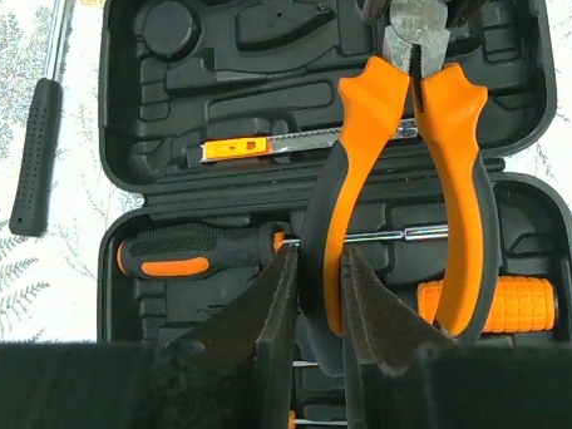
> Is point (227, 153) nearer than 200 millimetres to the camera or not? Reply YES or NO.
NO
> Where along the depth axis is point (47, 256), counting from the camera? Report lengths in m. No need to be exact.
0.35 metres or so.
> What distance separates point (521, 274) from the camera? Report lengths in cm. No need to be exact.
Its depth is about 24 centimetres.
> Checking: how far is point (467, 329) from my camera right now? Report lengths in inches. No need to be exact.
The depth is 6 inches.
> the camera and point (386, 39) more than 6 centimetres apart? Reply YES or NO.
YES
